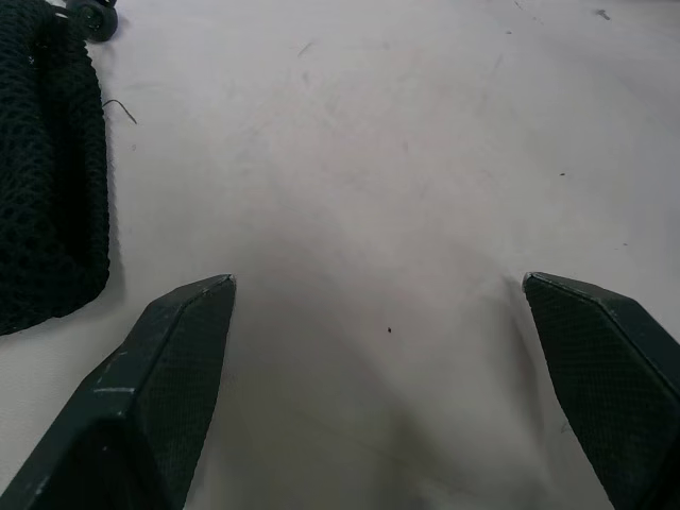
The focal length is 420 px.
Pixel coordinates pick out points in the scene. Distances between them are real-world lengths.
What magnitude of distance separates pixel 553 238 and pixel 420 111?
6.2cm

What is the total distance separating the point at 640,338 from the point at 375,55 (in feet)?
0.433

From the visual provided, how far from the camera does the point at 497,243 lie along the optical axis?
0.389ft

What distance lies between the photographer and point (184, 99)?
0.137 meters

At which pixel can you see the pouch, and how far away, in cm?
(48,160), 10.0 cm

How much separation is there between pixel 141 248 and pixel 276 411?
0.055m

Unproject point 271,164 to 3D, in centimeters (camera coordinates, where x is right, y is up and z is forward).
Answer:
(-2.0, 2.9, 12.9)

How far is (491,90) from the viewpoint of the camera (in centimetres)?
15.1

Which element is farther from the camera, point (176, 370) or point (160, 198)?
point (160, 198)

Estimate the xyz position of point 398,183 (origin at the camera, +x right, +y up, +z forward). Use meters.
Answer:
(0.019, 0.023, 0.128)

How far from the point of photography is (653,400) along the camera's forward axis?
59 mm

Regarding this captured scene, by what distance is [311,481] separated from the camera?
8.6 cm

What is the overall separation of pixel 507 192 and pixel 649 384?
0.078m

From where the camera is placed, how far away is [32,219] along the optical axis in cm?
8.7

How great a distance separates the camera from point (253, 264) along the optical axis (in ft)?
0.367

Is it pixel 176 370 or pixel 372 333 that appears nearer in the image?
pixel 176 370

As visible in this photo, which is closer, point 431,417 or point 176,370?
point 176,370

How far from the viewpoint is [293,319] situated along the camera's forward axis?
0.105 metres
